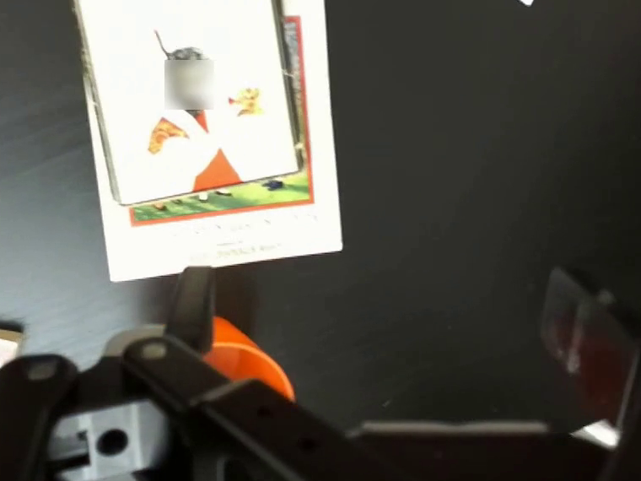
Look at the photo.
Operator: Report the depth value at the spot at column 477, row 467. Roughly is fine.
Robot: Looks like 9cm.
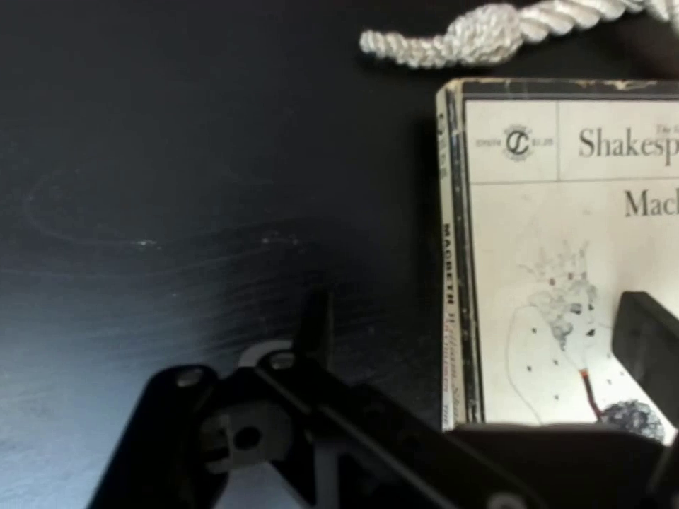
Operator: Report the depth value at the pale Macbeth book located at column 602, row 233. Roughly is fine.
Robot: Looks like 15cm.
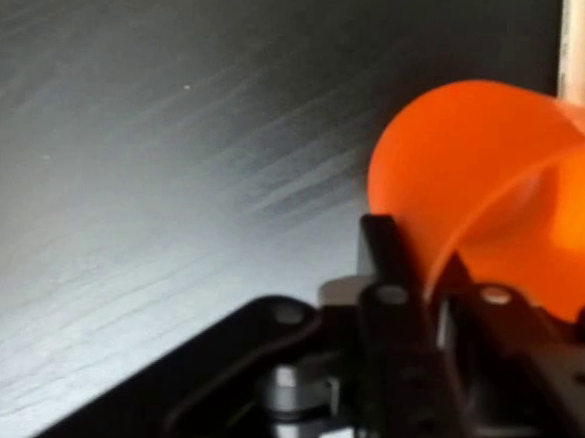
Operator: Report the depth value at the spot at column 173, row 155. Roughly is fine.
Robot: Looks like 23cm.
